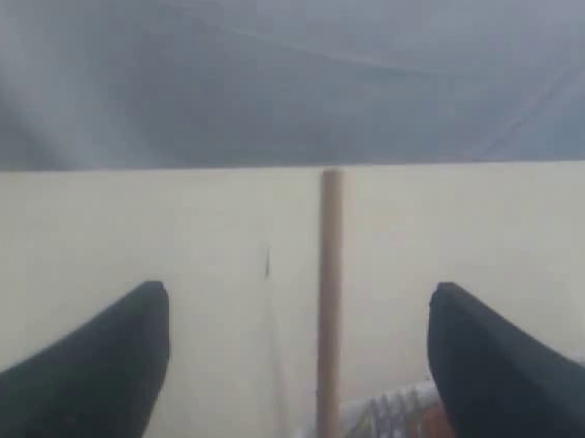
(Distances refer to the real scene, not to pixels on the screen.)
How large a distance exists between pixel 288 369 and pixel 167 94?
238 mm

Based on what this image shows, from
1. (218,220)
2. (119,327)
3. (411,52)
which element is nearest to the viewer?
(119,327)

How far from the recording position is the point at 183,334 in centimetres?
29.7

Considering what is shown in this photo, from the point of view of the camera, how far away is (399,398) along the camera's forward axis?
21.6 centimetres

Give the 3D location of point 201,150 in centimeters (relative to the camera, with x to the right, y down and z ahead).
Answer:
(-8.3, -6.2, 46.4)

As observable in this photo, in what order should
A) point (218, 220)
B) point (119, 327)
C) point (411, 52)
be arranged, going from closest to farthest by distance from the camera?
point (119, 327)
point (218, 220)
point (411, 52)

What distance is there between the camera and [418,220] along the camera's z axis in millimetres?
374

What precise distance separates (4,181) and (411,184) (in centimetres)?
28.0

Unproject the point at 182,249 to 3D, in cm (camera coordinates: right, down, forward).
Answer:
(-7.0, 1.9, 32.5)

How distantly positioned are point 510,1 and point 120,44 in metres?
0.296

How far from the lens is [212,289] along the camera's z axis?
31.5 centimetres

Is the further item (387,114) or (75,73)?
(387,114)

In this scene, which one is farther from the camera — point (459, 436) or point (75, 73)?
point (75, 73)

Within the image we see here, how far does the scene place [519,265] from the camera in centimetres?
36.3

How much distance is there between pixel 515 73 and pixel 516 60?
0.048 ft

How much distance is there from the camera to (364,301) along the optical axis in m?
0.328

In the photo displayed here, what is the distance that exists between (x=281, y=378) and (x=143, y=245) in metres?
0.116

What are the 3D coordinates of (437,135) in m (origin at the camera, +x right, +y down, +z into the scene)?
(0.141, -0.081, 0.488)

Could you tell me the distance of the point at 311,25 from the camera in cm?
37.5

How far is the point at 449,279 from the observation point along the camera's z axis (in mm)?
348

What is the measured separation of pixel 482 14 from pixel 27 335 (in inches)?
14.93

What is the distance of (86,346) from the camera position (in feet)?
0.280

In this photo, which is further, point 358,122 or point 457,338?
point 358,122
